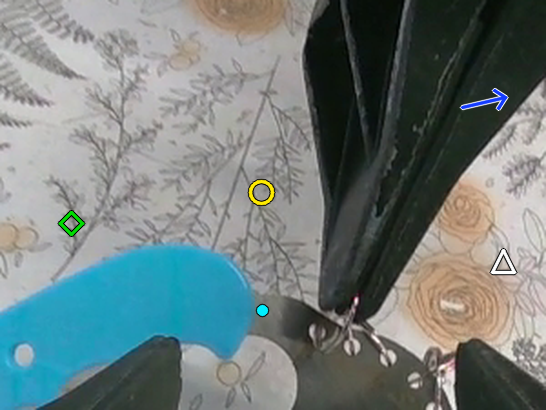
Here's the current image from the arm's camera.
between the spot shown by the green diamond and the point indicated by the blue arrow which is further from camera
spot shown by the green diamond
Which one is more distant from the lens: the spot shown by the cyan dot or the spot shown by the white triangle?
spot shown by the white triangle
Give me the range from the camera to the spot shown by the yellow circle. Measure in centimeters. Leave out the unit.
27.4
